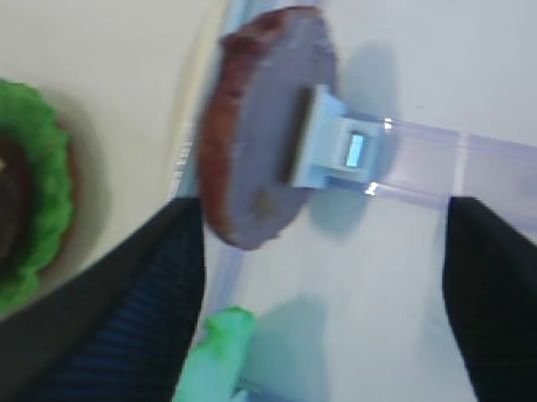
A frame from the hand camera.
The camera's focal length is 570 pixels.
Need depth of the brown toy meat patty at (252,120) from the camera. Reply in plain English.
The brown toy meat patty at (252,120) lies at roughly 6.8 inches from the camera.
